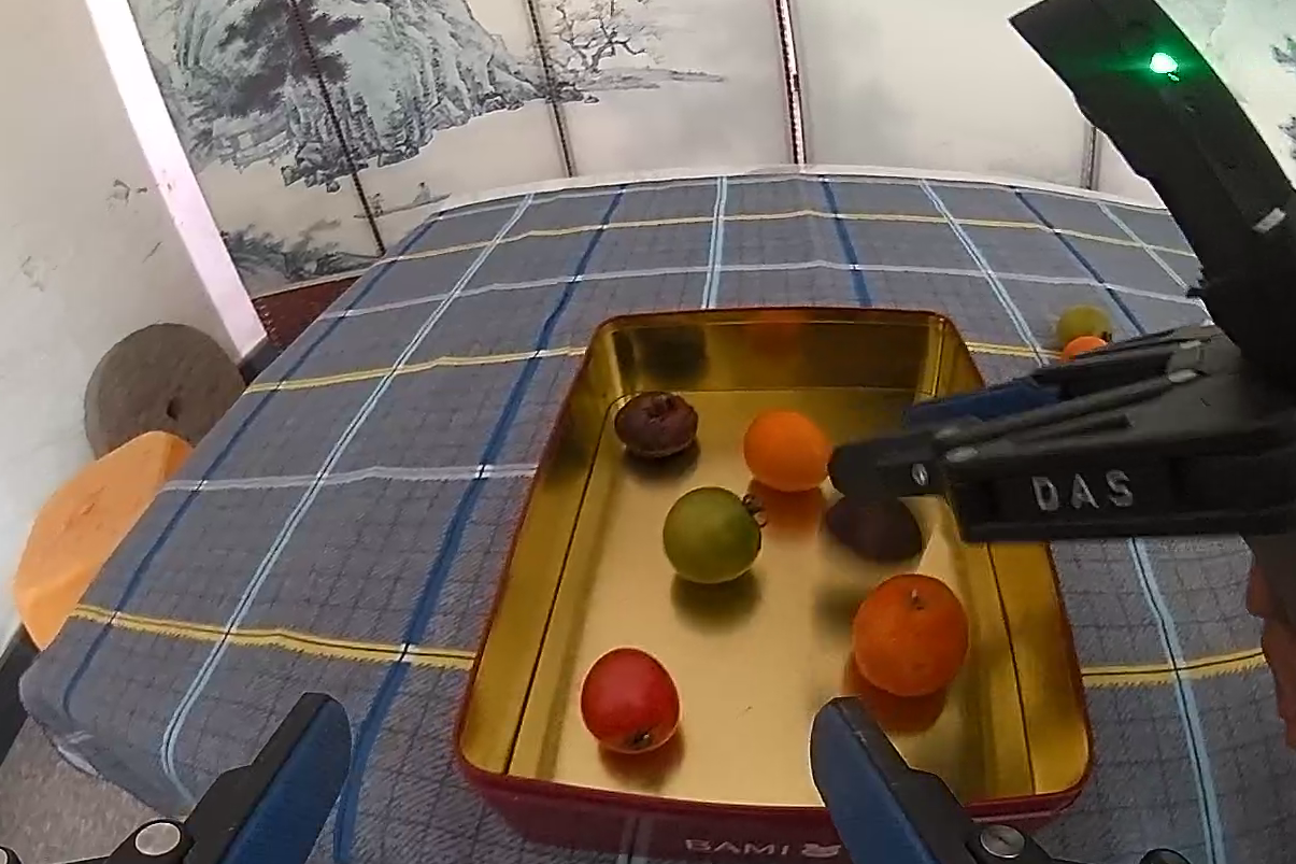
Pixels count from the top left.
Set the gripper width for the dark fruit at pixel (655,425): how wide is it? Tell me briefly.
The dark fruit at pixel (655,425): about 3.7 centimeters.
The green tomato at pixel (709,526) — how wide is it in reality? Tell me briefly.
It's about 3.5 centimeters across.
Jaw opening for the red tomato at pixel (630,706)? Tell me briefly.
I'd say 3.0 centimeters.
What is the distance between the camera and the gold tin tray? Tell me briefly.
It's roughly 22.6 centimeters from the lens.
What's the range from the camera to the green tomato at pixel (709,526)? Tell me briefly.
Its depth is about 23.2 centimeters.
